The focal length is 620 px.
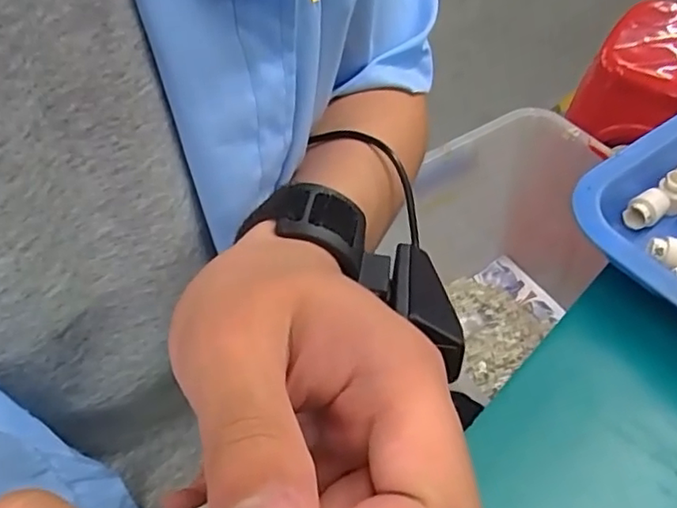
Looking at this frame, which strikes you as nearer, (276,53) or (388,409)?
(388,409)

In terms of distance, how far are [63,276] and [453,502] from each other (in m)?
0.172

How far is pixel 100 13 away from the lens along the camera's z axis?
19.7 cm

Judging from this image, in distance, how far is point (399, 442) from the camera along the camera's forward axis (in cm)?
12.8

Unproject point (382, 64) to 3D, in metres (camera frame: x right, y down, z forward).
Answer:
(0.026, -0.110, 0.359)

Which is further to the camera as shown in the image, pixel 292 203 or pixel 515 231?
pixel 515 231

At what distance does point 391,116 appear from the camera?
0.357m

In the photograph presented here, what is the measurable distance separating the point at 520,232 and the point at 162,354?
3.264 ft

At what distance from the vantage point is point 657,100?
107.3 centimetres

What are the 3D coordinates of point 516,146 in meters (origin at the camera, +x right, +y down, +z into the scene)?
(0.342, -0.206, 1.179)

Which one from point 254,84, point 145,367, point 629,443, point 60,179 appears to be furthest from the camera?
point 629,443

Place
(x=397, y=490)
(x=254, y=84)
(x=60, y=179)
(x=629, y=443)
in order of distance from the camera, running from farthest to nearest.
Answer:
(x=629, y=443) > (x=254, y=84) > (x=60, y=179) > (x=397, y=490)

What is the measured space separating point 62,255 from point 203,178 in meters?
0.058

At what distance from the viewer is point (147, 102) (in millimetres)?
215

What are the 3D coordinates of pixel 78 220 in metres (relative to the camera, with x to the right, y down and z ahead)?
(-0.094, -0.012, 0.228)

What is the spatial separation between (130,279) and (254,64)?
0.098m

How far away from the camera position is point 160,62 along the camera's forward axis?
0.694 ft

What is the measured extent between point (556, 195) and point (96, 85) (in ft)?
3.337

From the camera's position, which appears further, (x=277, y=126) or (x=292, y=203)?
(x=277, y=126)

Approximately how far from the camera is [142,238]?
240 millimetres

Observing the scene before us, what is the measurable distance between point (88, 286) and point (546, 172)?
1.014 meters

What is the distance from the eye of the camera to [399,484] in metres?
0.125

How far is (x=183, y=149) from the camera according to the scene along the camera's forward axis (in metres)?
0.234
